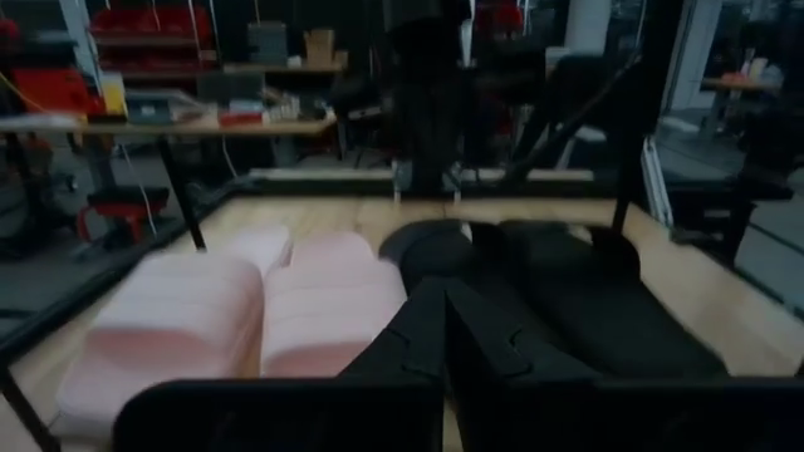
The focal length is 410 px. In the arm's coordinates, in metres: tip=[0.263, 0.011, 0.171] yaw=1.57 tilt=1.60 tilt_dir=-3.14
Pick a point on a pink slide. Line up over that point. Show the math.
Pink slide: at (336, 296)
Spot straight below the gripper: below the image
Offset right in the image ≈ -0.054 m
Offset up in the image ≈ 0.135 m
Image right, in the arm's axes = (cos(yaw), sin(yaw)) = (cos(1.57), sin(1.57)) = (0.001, 1.000)
Image up, in the arm's axes = (-sin(yaw), cos(yaw)) = (-1.000, 0.001)
Move = offset right × image right + offset up × image up = -0.054 × (0.001, 1.000) + 0.135 × (-1.000, 0.001) = (-0.135, -0.054) m
New position = tip + move = (0.263, 0.011) + (-0.135, -0.054) = (0.128, -0.043) m
Distance to move = √((-0.135)² + (-0.054)²) = 0.145 m
Lined up already (within 0.02 m)? 0.145 ≥ 0.02, so no
